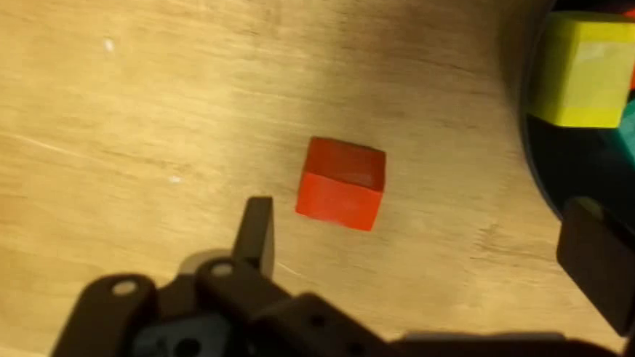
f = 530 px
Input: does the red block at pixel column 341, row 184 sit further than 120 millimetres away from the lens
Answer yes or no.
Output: yes
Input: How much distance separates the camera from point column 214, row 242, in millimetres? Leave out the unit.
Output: 313
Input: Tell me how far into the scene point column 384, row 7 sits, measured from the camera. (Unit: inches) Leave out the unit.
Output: 10.0
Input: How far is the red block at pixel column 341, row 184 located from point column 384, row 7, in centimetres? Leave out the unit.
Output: 8.7
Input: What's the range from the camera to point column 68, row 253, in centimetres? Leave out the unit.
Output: 32.1
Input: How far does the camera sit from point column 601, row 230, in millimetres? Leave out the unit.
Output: 137
